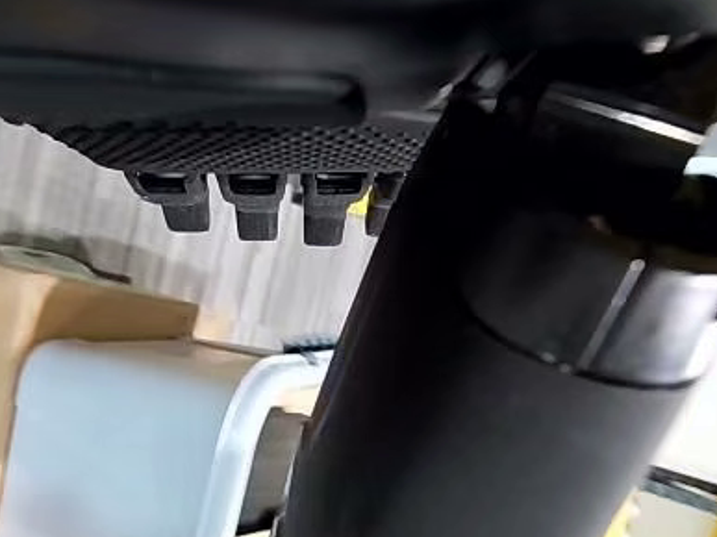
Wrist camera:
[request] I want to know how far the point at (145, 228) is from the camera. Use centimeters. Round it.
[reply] Maybe 90 cm.
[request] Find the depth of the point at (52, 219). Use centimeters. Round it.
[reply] Roughly 74 cm from the viewpoint.
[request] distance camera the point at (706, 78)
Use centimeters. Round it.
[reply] About 5 cm.
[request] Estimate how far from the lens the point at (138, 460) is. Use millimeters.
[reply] It's roughly 475 mm from the lens.
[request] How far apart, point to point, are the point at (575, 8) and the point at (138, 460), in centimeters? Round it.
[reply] 51 cm or so.
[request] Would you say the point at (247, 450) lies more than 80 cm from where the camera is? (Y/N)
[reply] N
